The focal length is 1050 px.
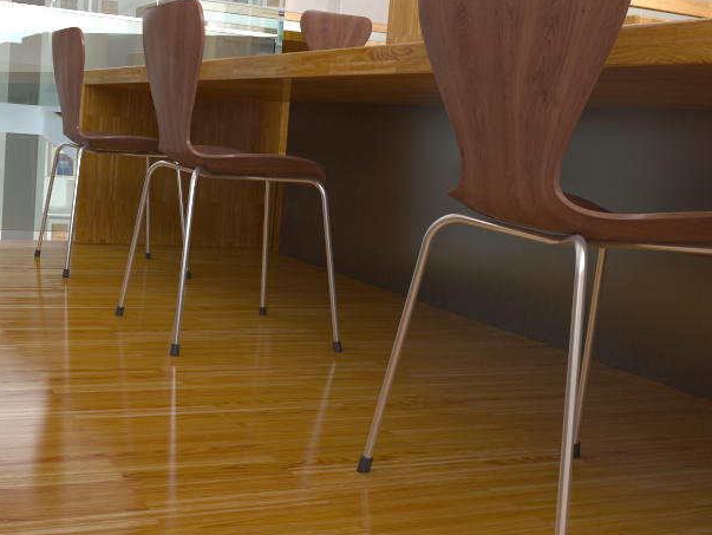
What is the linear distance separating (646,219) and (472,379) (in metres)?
1.00

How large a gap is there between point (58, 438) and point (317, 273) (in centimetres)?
199

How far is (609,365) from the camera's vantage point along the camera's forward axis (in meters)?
2.31

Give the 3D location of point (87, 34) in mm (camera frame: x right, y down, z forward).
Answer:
(-941, -817, 3620)

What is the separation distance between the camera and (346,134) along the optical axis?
3408mm

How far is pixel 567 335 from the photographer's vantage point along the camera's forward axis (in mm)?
2436

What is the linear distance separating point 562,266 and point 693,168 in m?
0.44

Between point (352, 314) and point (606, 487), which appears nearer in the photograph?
point (606, 487)

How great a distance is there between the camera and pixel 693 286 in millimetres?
2105

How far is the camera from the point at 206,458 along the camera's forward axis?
143 cm

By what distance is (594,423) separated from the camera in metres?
1.81

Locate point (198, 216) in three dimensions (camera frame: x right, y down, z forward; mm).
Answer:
(-582, -188, 3852)

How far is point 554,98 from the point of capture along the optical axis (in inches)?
44.2

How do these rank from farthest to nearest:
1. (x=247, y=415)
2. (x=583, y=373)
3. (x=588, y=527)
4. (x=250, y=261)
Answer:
1. (x=250, y=261)
2. (x=247, y=415)
3. (x=583, y=373)
4. (x=588, y=527)

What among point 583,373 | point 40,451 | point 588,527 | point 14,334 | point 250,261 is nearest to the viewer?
point 588,527

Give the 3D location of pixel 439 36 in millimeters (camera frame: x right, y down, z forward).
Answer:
(103, -287, 1301)

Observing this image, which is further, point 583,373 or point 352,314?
point 352,314

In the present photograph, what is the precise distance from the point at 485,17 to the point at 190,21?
37.4 inches

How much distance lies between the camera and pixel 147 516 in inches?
47.2

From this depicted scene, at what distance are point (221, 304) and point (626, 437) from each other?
1.23 metres

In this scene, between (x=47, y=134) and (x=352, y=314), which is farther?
(x=47, y=134)

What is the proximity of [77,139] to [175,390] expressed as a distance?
1.44m

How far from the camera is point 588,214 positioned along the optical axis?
112 centimetres
